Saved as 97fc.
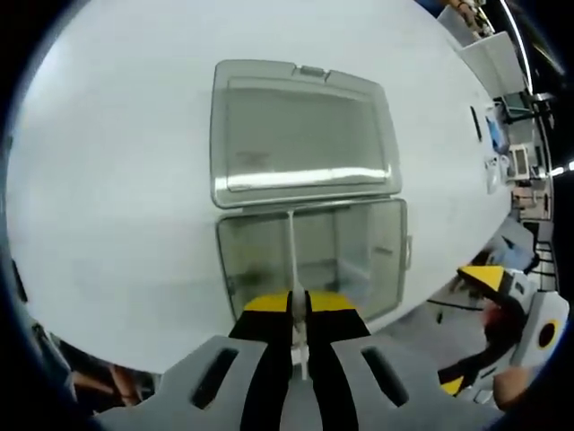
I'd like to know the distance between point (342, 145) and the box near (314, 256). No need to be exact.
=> 11 cm
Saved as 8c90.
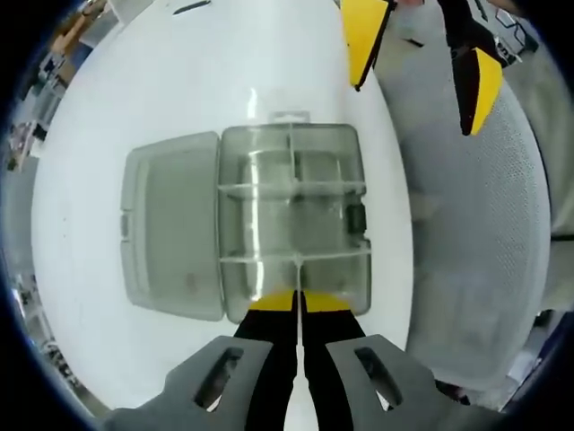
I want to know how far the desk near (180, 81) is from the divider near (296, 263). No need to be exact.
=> 30 cm
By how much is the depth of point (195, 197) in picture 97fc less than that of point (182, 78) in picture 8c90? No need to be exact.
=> 5 cm
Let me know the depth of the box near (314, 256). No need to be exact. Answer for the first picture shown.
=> 18 cm
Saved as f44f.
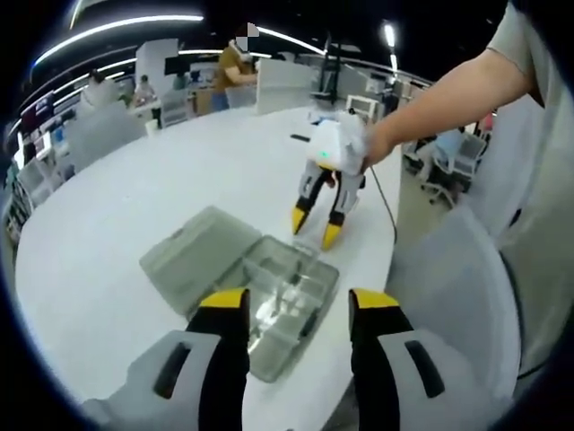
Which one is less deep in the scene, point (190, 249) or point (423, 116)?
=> point (423, 116)
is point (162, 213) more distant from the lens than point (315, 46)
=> no
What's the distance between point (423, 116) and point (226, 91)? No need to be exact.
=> 144 cm
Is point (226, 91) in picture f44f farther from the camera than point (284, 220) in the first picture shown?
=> yes
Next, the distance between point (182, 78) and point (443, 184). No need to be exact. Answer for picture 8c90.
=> 40 cm
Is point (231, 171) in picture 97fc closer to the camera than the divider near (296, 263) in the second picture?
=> yes
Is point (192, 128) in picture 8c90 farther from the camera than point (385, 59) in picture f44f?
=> no
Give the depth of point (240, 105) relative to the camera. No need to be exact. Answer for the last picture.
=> 133 cm
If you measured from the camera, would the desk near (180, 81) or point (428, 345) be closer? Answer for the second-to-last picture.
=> point (428, 345)
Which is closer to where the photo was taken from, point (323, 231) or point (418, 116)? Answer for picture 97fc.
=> point (323, 231)
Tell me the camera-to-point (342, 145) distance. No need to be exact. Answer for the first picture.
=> 16 cm
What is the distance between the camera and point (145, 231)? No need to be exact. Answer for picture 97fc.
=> 13 cm
